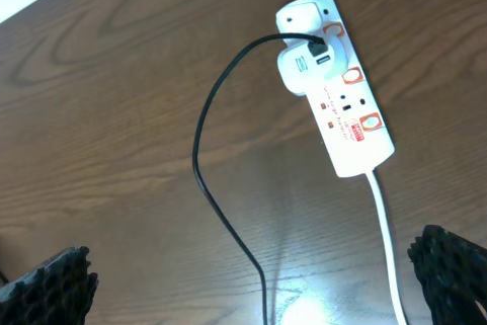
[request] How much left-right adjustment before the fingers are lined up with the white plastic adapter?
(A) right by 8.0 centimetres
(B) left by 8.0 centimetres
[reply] A
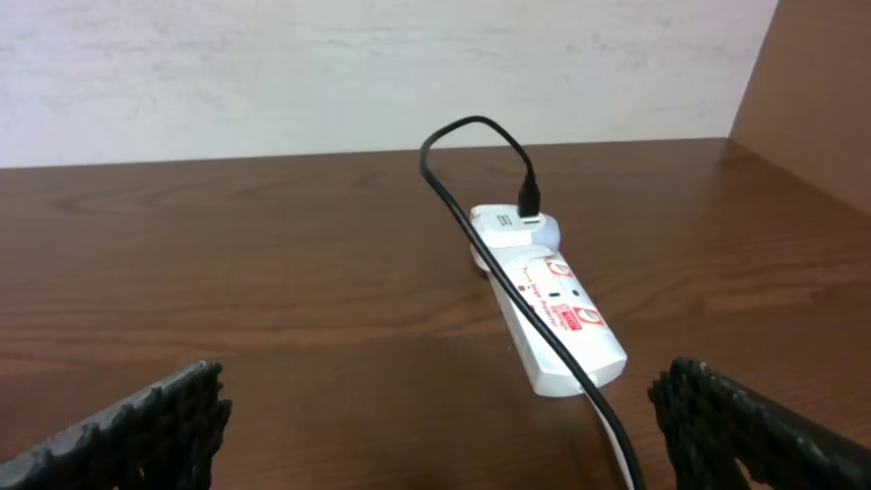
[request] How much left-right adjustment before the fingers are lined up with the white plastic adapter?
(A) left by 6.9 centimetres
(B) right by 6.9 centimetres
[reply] B
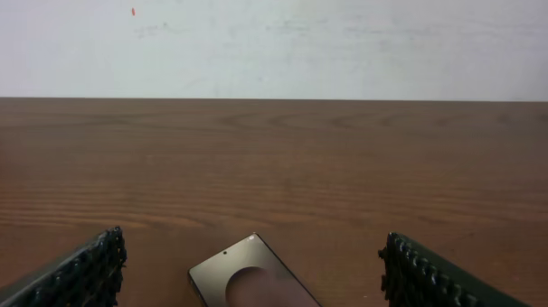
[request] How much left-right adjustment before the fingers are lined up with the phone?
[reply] Left by 1.4 centimetres.
